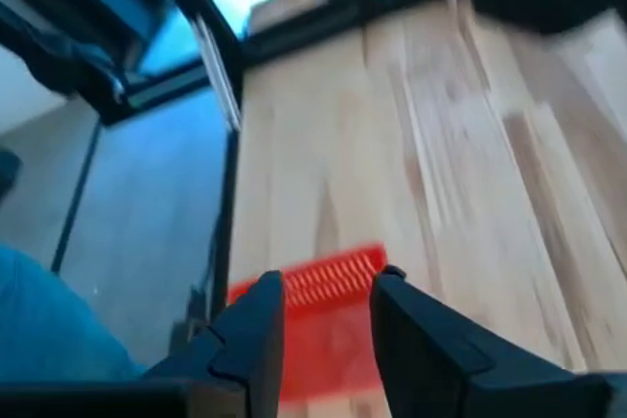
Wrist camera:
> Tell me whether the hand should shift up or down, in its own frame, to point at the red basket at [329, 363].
down
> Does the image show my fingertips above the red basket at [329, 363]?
yes
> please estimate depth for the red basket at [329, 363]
39.8 centimeters
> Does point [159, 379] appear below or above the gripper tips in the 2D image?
below
